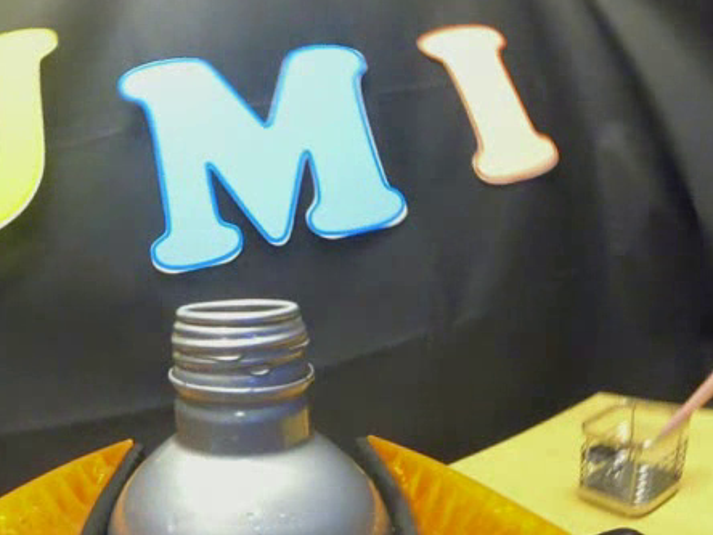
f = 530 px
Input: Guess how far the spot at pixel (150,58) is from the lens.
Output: ~58 centimeters
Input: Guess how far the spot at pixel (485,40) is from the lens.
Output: ~81 centimeters
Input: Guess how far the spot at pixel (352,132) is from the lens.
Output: ~67 centimeters
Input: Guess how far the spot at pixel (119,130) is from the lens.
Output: ~56 centimeters
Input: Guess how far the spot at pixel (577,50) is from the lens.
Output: ~89 centimeters
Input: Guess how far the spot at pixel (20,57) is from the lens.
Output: ~51 centimeters
